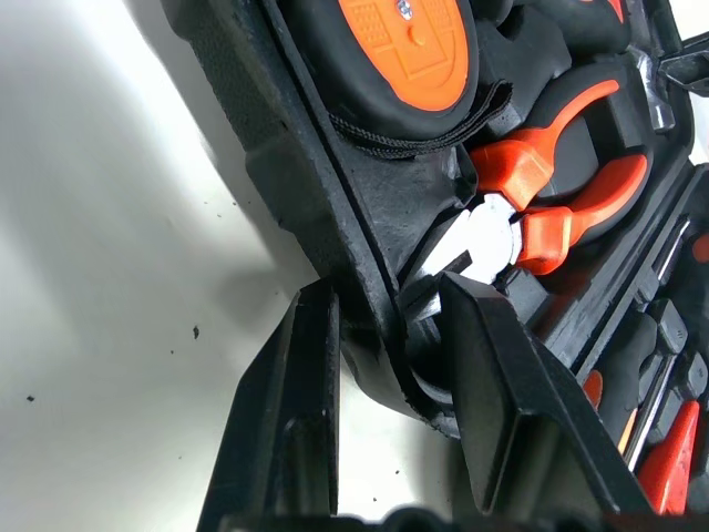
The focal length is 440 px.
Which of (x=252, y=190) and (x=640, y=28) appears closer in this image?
(x=252, y=190)

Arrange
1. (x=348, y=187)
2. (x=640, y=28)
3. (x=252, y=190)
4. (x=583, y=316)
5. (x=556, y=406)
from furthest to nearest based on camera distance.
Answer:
(x=640, y=28), (x=583, y=316), (x=252, y=190), (x=348, y=187), (x=556, y=406)

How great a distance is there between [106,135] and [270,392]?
0.06 metres

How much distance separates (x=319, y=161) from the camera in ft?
0.26

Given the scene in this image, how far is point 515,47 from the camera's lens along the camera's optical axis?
12.4 cm

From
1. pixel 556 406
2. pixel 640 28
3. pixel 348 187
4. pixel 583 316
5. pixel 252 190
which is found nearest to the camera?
pixel 556 406

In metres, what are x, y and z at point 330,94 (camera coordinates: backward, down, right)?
(-0.087, -0.035, -0.004)

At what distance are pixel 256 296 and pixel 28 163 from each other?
5.0 cm

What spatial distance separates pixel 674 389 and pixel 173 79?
19.6 cm

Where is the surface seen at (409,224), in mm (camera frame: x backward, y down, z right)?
(-100, -10, 13)

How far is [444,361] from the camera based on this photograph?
0.10 metres

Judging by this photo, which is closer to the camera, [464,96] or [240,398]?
[240,398]

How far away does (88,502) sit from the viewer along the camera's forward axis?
0.08m

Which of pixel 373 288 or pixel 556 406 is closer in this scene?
pixel 556 406

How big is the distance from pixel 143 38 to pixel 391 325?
80 mm

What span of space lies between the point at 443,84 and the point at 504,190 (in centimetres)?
3.2

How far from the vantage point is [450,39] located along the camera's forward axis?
102 millimetres

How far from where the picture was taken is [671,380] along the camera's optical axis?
0.541 ft

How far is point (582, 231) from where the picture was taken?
0.14 m

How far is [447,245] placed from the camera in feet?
0.34

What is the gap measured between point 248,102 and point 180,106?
0.02m

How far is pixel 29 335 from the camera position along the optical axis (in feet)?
0.25

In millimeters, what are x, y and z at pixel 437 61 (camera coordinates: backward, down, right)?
(-99, -47, 19)
